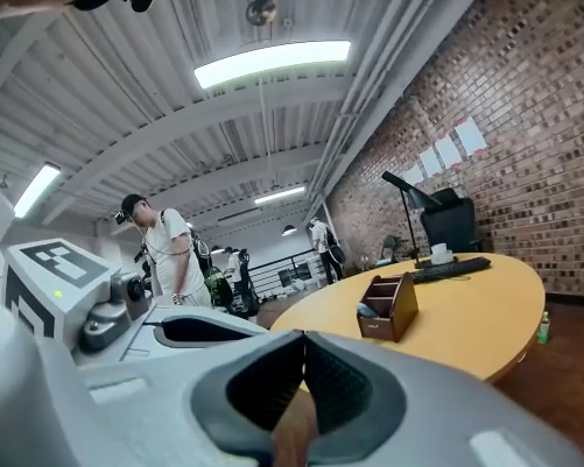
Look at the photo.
The distance between the lens and the point at column 181, row 203 is 3.15 m.
The depth of the point at column 289, row 155 is 3.29 m.
From the viewpoint of this photo, the point at column 374, row 217 is 3.00 m away.
